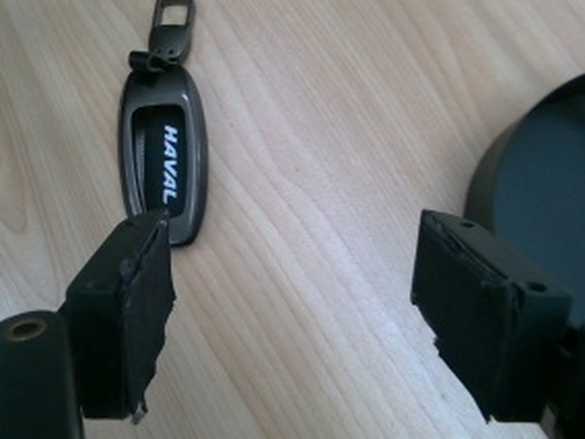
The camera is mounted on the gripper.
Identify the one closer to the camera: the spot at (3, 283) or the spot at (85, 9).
The closer one is the spot at (3, 283).
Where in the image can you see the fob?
(163, 163)
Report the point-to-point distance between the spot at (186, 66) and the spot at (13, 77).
Straight line: 9.2 cm.
